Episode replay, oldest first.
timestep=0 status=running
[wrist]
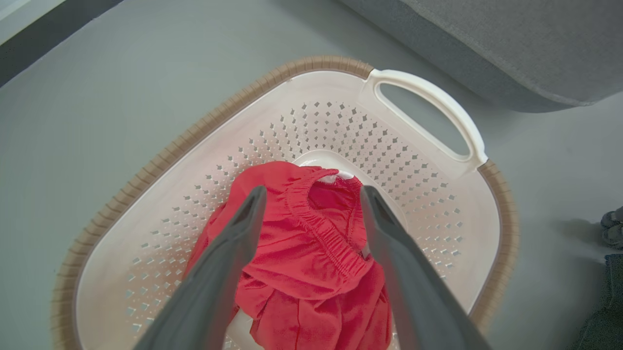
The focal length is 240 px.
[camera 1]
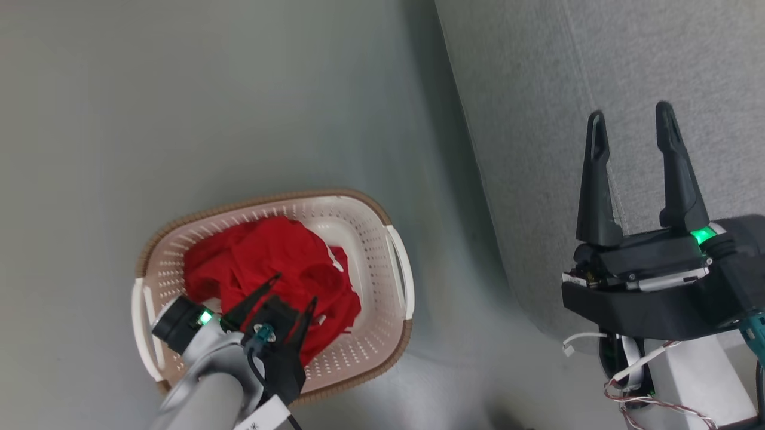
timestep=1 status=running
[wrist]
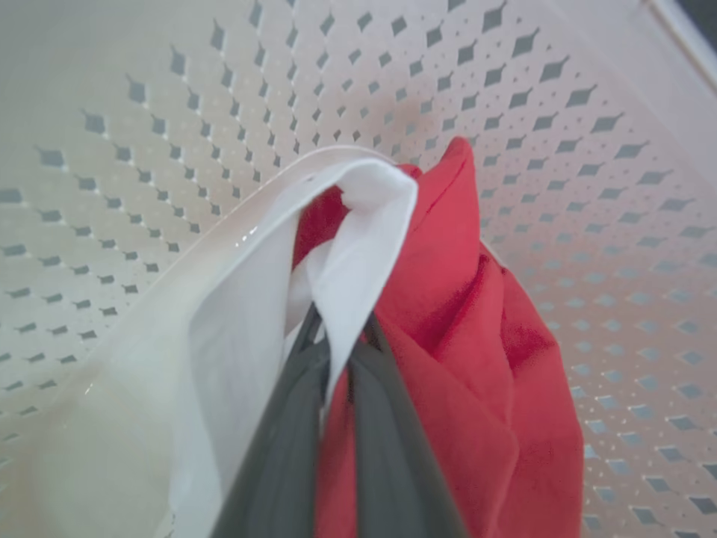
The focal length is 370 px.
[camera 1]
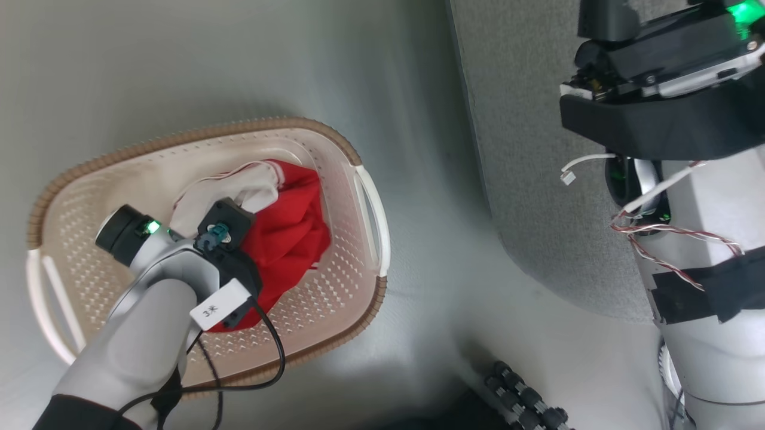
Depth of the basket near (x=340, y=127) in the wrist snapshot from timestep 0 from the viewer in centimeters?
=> 27.0 centimetres
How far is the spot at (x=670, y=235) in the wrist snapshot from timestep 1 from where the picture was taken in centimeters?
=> 13.2 centimetres
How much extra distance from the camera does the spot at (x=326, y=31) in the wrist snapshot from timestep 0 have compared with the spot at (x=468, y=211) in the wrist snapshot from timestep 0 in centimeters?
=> 18.1 centimetres
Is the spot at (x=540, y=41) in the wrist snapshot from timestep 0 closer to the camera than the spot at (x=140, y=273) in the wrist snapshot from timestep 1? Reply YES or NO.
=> NO
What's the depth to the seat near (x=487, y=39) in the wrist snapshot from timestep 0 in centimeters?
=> 24.2 centimetres
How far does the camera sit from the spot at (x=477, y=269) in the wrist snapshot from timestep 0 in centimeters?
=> 16.7 centimetres
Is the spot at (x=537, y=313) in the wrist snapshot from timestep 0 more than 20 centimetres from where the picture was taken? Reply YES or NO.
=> YES
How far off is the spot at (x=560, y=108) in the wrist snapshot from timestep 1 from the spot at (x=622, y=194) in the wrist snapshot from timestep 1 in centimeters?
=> 4.0 centimetres
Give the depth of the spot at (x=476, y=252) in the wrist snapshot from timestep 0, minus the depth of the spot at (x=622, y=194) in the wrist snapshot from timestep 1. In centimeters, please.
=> 4.1 centimetres
